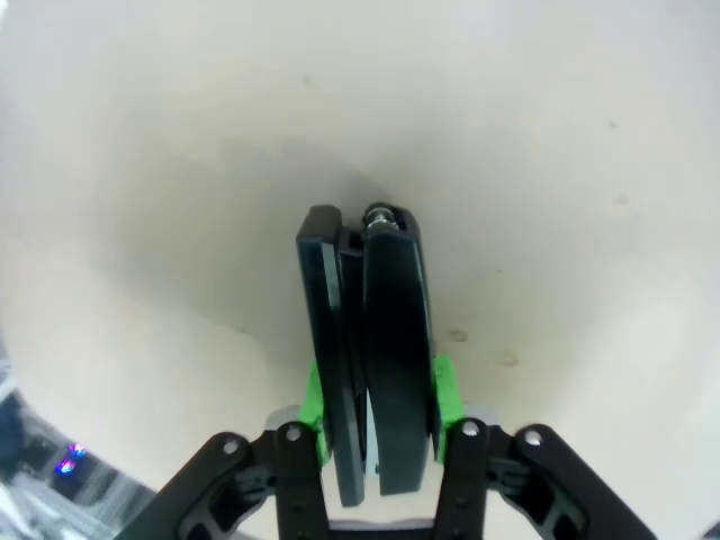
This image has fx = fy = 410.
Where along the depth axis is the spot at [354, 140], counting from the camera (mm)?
Around 129 mm.
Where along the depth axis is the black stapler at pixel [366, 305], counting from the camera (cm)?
Around 11.2 cm.
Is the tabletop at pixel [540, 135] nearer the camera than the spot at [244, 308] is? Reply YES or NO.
YES.
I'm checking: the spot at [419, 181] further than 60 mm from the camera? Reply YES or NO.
YES.
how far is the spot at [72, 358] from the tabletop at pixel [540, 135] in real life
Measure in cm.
Around 26.6 cm.
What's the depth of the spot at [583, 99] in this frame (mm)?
Around 112 mm.
